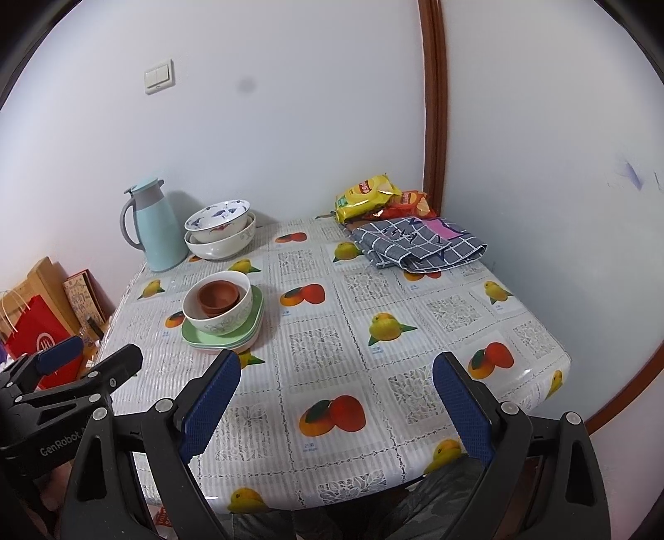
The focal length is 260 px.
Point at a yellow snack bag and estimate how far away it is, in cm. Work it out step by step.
Pixel: (374, 192)
Opposite edges: (335, 211), (392, 184)
Span in pixels = sqrt((392 - 335)**2 + (211 - 184)**2) = 63 px
Real span ~ 16.7 cm
Distance from the camera = focal length * real span / span in pixels = 260 * 16.7 / 63 = 68.9 cm
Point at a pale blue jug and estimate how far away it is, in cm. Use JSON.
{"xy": [160, 233], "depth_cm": 52.6}
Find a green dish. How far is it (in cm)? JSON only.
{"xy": [197, 338], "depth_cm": 36.2}
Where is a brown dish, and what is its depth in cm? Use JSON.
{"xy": [218, 297], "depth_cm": 39.8}
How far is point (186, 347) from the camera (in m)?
0.38
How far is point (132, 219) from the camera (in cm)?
57.9
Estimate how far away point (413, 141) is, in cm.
71.9
